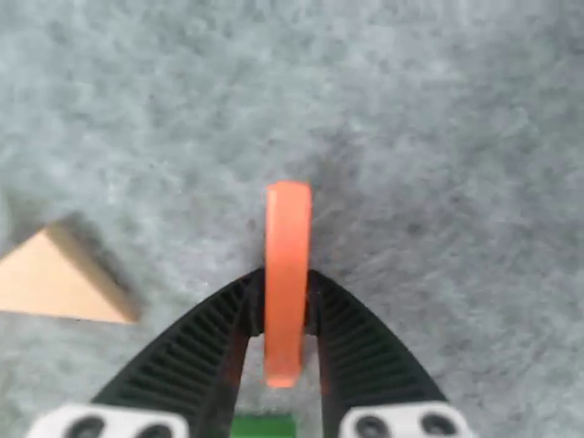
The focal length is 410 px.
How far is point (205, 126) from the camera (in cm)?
10.4
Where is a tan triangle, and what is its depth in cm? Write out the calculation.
Position in the image: (57, 278)
Endpoints: (66, 316), (73, 239)
Size in pixels = sqrt((73 - 66)^2 + (316 - 239)^2) = 77 px
Physical size ≈ 2.1 cm
Distance = focal length * physical size / size in pixels = 410 * 2.1 / 77 = 11.2 cm
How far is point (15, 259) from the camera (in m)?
0.106
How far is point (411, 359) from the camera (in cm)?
8.9
